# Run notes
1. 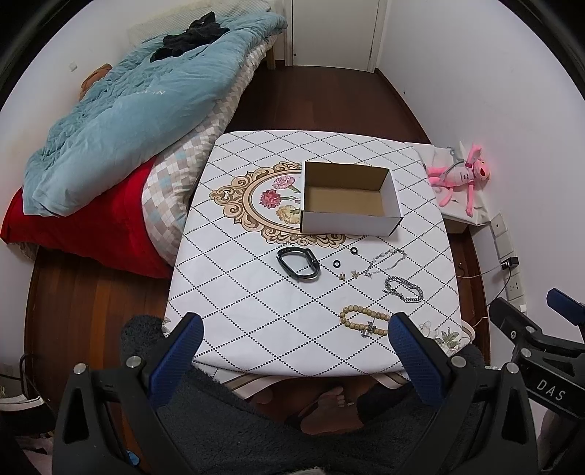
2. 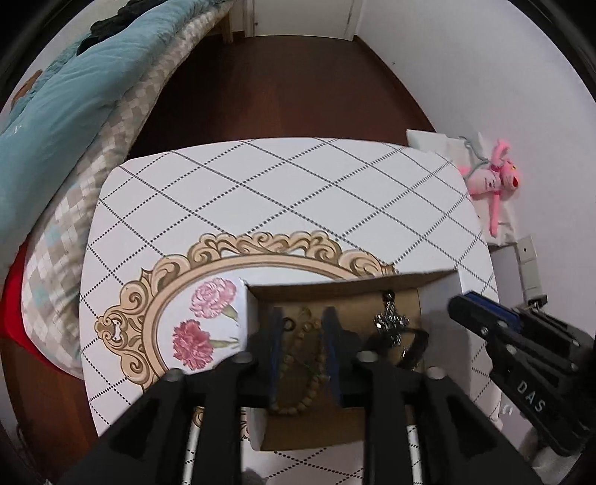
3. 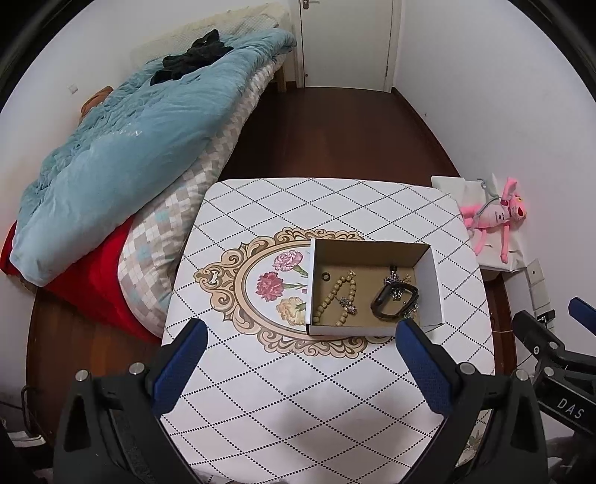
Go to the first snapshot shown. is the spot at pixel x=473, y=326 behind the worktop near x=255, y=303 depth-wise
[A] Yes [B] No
[A]

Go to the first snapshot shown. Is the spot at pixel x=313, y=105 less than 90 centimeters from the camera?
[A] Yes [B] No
[B]

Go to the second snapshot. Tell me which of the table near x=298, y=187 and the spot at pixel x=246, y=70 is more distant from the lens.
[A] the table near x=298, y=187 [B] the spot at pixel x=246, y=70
[B]

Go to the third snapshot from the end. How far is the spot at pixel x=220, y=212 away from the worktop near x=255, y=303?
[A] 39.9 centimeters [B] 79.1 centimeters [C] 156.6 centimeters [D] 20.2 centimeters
[D]

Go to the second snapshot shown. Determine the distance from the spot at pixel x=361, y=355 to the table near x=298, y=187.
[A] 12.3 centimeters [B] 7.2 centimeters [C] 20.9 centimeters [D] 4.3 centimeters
[C]

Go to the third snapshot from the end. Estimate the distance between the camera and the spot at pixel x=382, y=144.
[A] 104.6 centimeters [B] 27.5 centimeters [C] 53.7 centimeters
[C]

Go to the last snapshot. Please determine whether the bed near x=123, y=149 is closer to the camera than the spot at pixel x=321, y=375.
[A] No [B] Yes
[A]

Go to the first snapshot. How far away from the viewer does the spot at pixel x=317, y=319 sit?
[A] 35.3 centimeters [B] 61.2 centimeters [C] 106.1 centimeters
[A]

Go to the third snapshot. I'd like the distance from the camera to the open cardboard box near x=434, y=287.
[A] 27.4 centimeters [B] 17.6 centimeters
[A]

